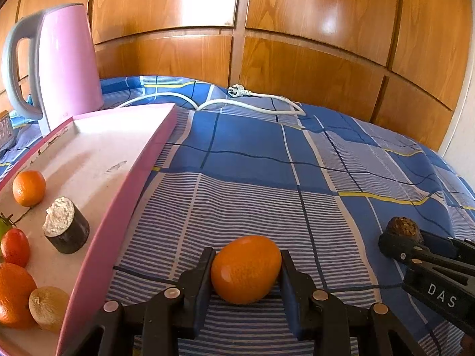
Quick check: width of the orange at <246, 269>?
3.9 cm
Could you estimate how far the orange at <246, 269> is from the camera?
9.2 cm
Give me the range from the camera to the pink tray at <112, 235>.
10.2 cm
